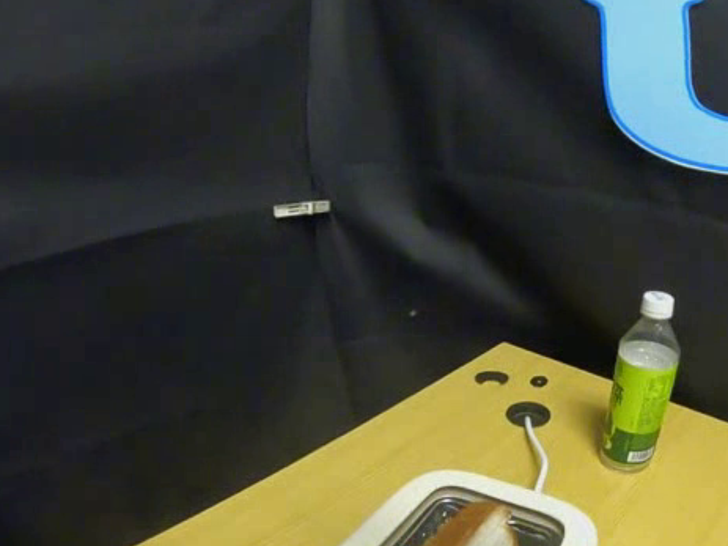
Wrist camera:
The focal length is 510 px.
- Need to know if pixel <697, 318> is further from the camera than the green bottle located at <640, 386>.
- yep
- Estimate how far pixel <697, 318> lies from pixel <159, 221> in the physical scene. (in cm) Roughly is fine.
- 77 centimetres
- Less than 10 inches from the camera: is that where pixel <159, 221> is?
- nope
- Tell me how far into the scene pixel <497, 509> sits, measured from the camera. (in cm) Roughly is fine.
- 20 centimetres
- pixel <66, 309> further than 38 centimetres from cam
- yep
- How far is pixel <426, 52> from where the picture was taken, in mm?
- 801 millimetres
